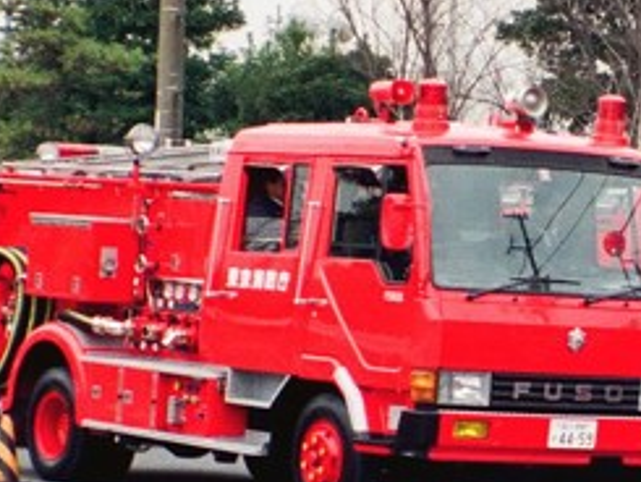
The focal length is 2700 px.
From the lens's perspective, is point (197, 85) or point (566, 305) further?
point (197, 85)

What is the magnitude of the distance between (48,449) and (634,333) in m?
5.21

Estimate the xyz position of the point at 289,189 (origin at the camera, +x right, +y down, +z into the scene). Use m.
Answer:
(-0.21, -0.34, 17.90)

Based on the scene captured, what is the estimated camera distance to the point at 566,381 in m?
16.9

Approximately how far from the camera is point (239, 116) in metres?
49.8

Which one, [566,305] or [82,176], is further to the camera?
[82,176]

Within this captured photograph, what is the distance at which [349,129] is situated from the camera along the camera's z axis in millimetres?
17576

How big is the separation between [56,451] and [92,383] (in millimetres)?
944

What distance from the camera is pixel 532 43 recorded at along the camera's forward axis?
133ft

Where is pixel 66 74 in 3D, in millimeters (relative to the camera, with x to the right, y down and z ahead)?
(-4859, -3181, 51652)

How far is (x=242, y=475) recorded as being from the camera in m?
21.8

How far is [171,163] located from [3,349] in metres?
2.50

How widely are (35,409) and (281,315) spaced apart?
3.38m

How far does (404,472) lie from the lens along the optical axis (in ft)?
56.9

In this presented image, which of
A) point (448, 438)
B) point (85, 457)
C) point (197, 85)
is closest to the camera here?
point (448, 438)

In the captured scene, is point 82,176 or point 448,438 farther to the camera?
point 82,176

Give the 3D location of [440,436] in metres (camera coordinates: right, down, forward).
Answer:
(0.74, 1.20, 16.52)

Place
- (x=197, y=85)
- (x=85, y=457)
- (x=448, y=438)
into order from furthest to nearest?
(x=197, y=85)
(x=85, y=457)
(x=448, y=438)

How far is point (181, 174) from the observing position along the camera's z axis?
19.5m

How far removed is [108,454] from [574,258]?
451 centimetres

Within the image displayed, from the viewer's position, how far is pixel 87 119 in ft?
168

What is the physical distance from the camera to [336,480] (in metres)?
17.2

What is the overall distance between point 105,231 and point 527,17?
20793 millimetres
